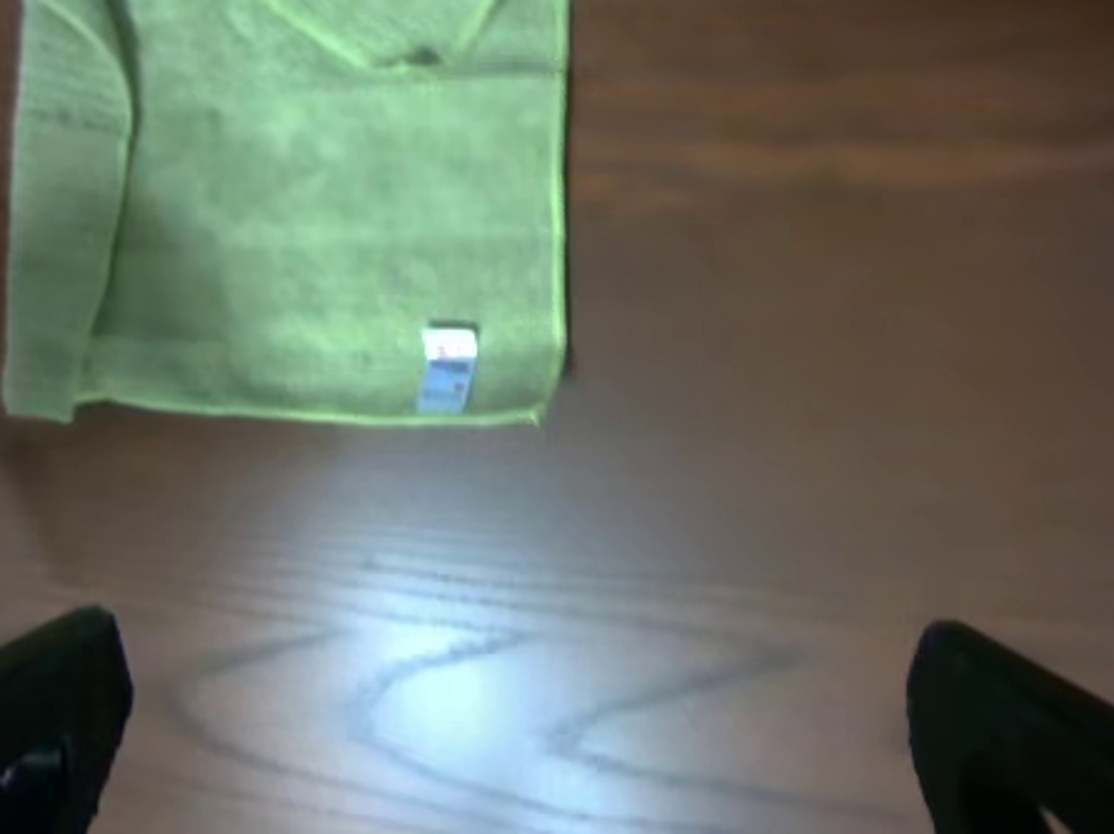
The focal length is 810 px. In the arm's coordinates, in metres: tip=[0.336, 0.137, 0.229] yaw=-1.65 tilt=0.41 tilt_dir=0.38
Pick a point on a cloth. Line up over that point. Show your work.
Cloth: pixel (293, 88)
Where the gripper would land: (624, 430)
Gap right in the picture ~ -0.142 m
Gap up in the picture ~ 0.143 m
Picture right, in the arm's axes = (cos(yaw), sin(yaw)) = (cos(-1.65), sin(-1.65)) = (-0.079, -0.997)
Picture up, in the arm's axes = (-sin(yaw), cos(yaw)) = (0.997, -0.079)
Move = gap right * picture right + gap up * picture up = -0.142 * (-0.079, -0.997) + 0.143 * (0.997, -0.079) = (0.154, 0.130) m
Goal = tip + move = (0.336, 0.137) + (0.154, 0.130) = (0.490, 0.267) m
Length of the move = sqrt(0.154**2 + 0.130**2) = 0.202 m
Lined up before moving (within 0.02 m)? 0.202 >= 0.02, so no
